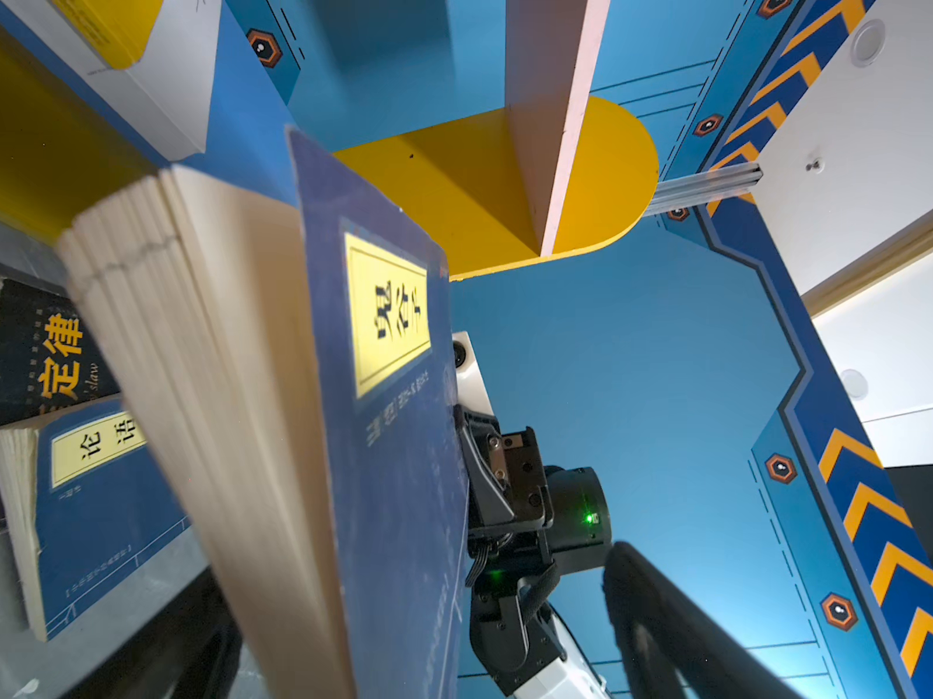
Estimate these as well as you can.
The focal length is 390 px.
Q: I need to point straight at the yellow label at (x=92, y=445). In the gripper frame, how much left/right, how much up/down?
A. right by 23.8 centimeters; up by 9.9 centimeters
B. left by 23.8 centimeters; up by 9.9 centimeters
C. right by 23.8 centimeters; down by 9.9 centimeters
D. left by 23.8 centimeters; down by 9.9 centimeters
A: D
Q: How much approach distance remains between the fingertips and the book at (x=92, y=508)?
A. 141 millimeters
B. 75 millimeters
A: A
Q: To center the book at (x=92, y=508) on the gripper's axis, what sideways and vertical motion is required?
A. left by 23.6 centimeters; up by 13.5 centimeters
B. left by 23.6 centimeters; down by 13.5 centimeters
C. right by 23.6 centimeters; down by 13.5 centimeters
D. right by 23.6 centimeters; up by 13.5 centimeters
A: B
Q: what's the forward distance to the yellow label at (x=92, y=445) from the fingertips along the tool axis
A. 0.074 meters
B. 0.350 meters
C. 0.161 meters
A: C
